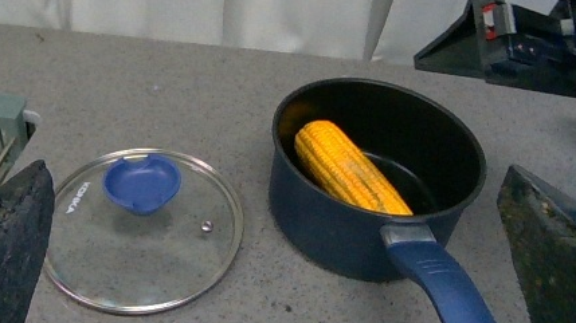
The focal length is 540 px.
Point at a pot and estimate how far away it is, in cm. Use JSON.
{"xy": [418, 142], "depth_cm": 49.9}
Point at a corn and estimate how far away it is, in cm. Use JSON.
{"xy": [344, 172], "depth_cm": 43.4}
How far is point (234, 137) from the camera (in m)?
0.56
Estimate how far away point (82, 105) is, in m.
0.59
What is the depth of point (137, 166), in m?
0.44
